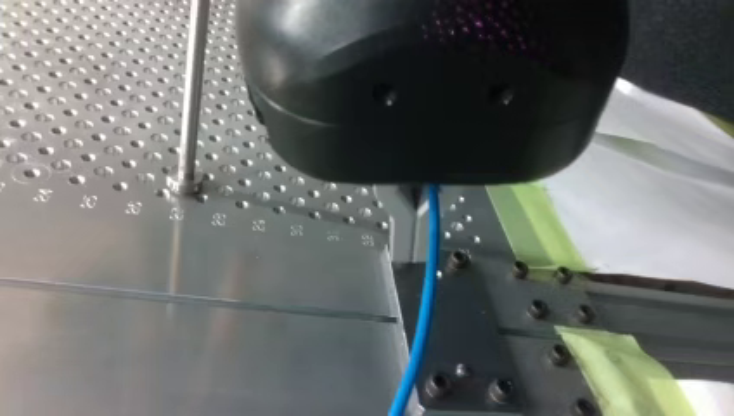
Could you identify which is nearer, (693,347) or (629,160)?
(693,347)

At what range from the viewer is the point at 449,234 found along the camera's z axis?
0.317 metres

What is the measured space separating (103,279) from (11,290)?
3.2 centimetres

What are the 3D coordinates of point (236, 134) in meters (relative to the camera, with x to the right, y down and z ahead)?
(-0.087, -0.057, 0.335)

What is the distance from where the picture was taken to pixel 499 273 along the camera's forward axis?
303mm

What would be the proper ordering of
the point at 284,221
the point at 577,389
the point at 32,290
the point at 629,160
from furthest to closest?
the point at 629,160, the point at 284,221, the point at 577,389, the point at 32,290

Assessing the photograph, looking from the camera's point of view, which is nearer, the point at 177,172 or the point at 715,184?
the point at 177,172

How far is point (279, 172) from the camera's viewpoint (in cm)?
31.5

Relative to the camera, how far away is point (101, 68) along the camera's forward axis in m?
0.349

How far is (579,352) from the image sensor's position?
268 mm

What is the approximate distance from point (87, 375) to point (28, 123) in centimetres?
16.6

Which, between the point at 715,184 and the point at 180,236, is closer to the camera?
the point at 180,236

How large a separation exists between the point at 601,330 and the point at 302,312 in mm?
167

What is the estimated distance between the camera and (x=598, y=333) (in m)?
0.286

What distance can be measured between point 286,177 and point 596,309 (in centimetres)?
19.8

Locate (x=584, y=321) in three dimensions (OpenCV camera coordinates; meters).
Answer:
(0.116, 0.053, 0.290)

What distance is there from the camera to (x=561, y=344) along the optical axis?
0.272m

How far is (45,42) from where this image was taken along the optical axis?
0.353 meters

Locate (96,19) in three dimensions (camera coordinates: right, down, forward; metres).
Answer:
(-0.208, -0.153, 0.396)

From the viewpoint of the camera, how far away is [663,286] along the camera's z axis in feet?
1.149

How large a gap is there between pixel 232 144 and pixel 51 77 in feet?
0.387

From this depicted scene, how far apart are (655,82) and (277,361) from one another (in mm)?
736

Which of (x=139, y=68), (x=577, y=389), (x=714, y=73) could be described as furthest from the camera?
(x=714, y=73)
